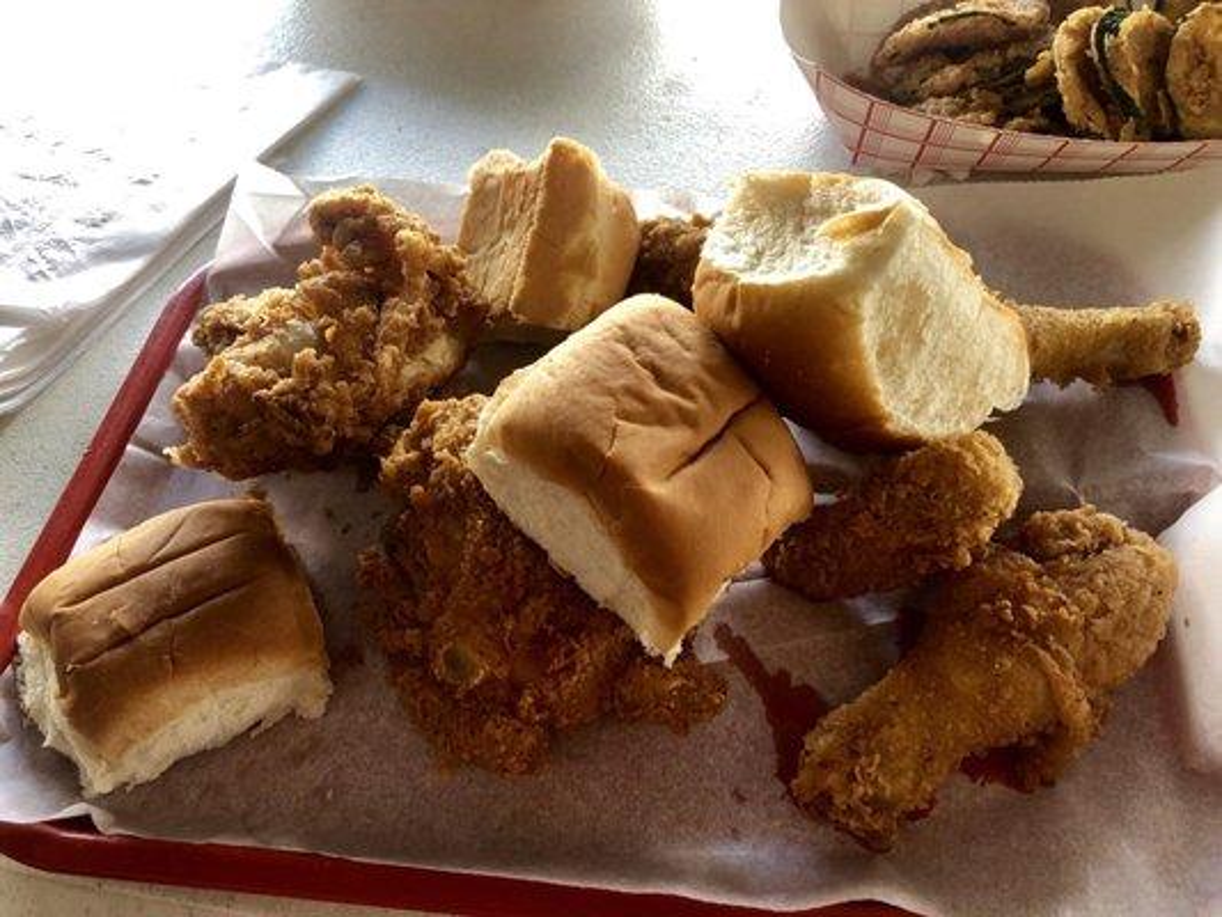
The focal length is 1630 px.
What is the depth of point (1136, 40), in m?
0.564
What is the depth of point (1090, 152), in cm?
57.0
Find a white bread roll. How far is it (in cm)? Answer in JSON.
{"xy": [643, 466], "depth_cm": 41.7}
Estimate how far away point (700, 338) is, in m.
0.444
